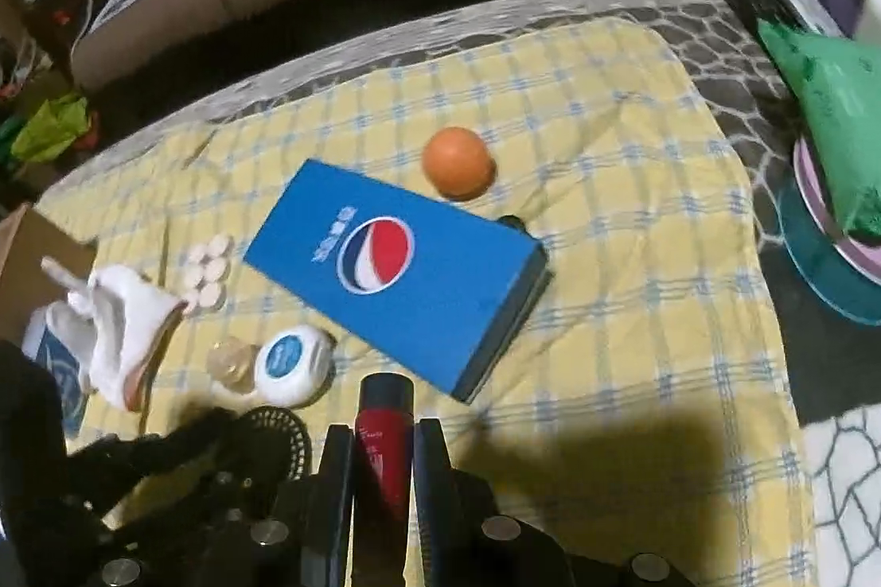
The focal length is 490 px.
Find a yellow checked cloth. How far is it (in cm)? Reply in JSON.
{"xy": [633, 423], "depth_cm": 18.6}
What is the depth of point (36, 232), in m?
0.327
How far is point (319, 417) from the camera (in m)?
0.244
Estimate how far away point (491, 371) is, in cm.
22.1
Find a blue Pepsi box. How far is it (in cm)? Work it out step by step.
Location: (434, 283)
Edges: (354, 333), (437, 201)
Size in the image = √((437 - 354)² + (333 - 201)²) = 156 px
Physical size ≈ 7.3 cm
Depth = focal length × physical size / size in the image = 490 × 7.3 / 156 = 22.9 cm
